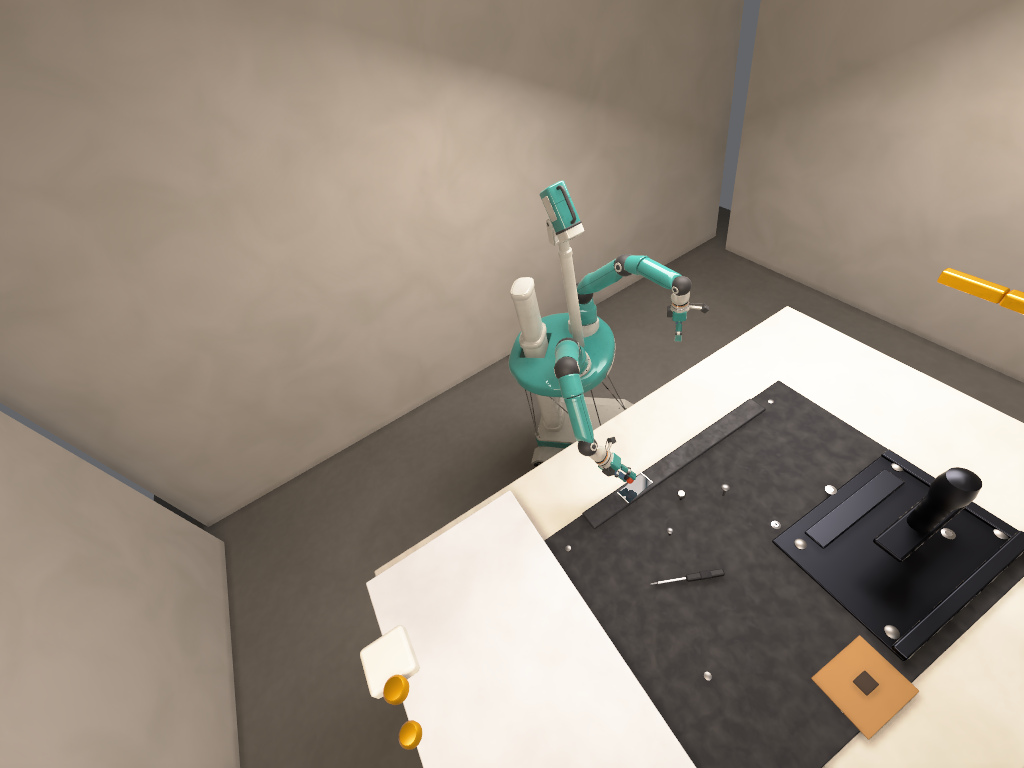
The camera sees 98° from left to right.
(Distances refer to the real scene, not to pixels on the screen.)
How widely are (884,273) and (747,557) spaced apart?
2367mm

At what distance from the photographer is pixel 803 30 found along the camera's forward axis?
2489 millimetres

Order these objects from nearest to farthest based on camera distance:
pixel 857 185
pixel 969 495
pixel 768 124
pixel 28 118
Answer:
1. pixel 969 495
2. pixel 28 118
3. pixel 857 185
4. pixel 768 124

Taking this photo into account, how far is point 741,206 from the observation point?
343.2 cm

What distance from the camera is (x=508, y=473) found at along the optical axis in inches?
109.77

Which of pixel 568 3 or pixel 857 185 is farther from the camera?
pixel 857 185

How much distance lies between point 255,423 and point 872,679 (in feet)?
10.069

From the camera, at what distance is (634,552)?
159.5cm

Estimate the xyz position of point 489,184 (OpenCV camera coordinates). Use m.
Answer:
(-0.133, -1.182, 2.632)

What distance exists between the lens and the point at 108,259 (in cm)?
196.0

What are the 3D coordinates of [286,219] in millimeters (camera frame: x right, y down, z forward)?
(-1124, -820, 2213)

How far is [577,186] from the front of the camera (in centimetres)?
294.1

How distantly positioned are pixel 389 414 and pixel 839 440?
8.726 ft

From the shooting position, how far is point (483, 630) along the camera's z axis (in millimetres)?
1505

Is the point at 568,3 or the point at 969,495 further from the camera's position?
the point at 568,3

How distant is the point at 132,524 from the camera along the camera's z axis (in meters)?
2.261

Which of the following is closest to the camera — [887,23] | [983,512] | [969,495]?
[969,495]

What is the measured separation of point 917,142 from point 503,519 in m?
2.843

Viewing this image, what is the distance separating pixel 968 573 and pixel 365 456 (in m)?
3.012

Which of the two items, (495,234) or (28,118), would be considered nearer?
(28,118)

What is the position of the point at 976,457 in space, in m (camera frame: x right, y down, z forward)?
(1.630, 0.258, 1.559)

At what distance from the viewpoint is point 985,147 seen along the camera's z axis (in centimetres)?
209.7

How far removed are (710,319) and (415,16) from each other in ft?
8.461
